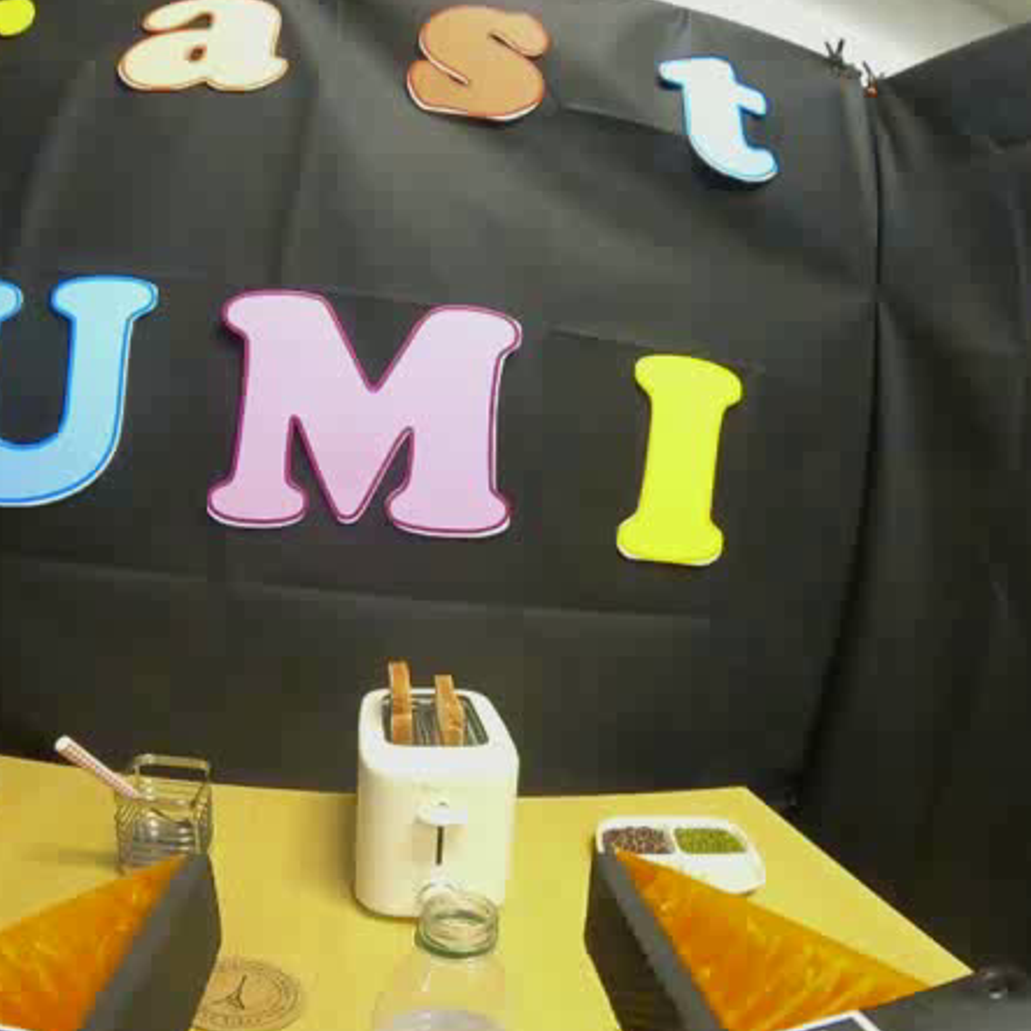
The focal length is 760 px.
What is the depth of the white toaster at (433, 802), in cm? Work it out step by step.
Physical size ≈ 11.5 cm
Edge pixels: (357, 799), (513, 807)
Apparent size = √((513 − 357)² + (807 − 799)²) = 156 px
Depth = focal length × physical size / apparent size = 760 × 11.5 / 156 = 56.0 cm
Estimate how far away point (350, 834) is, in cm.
71.3
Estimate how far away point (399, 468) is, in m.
0.85
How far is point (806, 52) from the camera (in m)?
0.90
